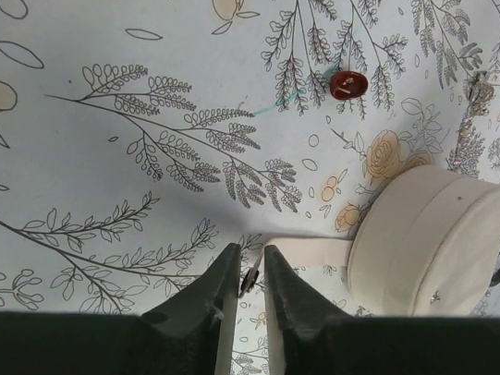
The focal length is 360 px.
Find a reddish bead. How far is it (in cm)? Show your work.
Location: (347, 84)
Opposite edges: (349, 71), (349, 99)
Apparent span = 99 - 71 = 28 px
True span ≈ 1.1 cm
Distance from the camera = focal length · true span / apparent span = 360 · 1.1 / 28 = 14.1 cm
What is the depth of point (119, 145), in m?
0.12
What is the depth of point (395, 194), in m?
0.20
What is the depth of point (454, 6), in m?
0.18
